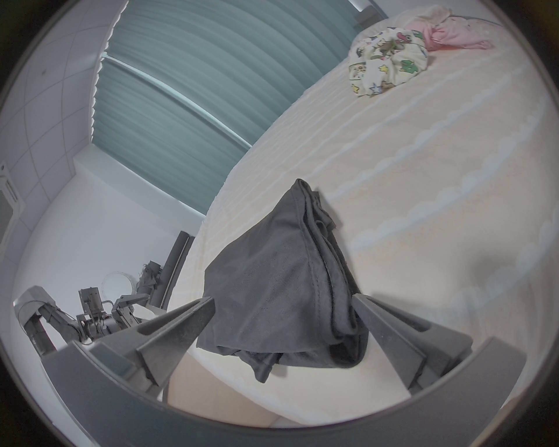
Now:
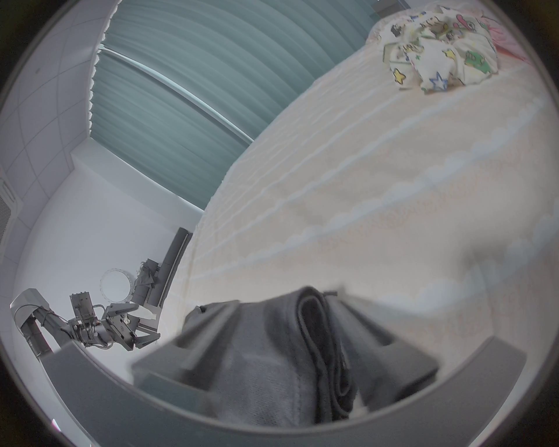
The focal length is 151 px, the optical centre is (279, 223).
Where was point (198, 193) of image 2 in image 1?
[198, 198]
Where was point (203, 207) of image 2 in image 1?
[205, 209]
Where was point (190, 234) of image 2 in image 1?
[192, 237]
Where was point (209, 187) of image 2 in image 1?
[209, 191]
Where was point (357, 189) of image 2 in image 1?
[326, 153]
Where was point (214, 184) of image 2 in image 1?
[214, 188]
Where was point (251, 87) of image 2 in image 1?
[249, 97]
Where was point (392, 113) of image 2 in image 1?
[349, 112]
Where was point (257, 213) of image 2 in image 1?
[266, 185]
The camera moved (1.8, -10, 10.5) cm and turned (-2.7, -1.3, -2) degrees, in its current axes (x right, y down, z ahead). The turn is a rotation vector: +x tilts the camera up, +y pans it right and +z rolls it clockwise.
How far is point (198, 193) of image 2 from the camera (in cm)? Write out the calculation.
Same point in image 1: (198, 198)
Lens distortion: too large to triangulate
Depth by eye ≈ 215.5 cm
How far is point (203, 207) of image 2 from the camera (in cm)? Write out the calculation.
Same point in image 1: (205, 209)
Lens distortion: small
Without the rotation = (205, 209) rotated by (2.7, 1.3, 2) degrees = (209, 199)
Parallax in y = 199 - 207 = -8 px, too small to triangulate
Depth by eye ≈ 239.3 cm
